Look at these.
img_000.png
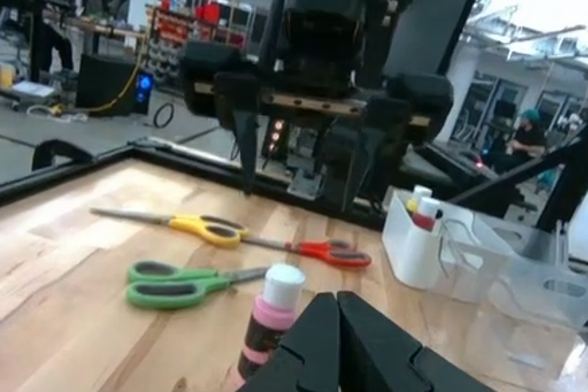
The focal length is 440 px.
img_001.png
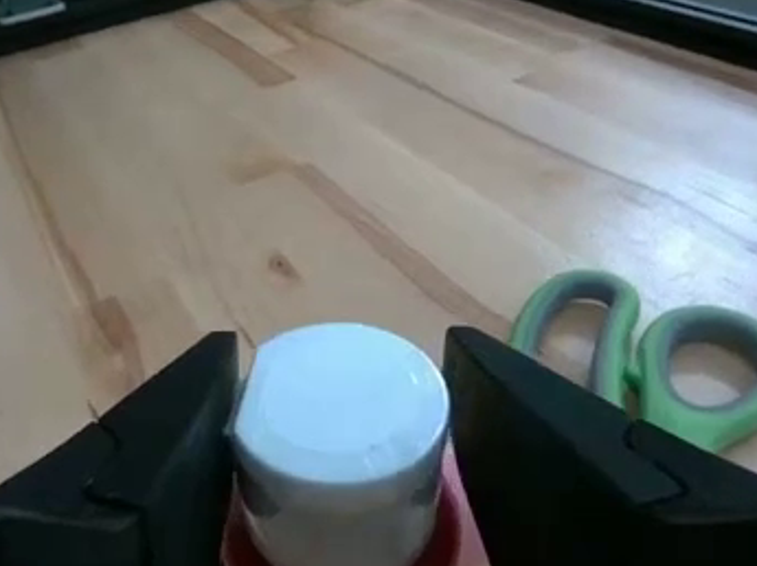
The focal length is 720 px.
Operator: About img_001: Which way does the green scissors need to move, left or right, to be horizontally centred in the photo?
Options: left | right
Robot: left
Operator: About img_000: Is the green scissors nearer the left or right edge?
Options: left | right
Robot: left
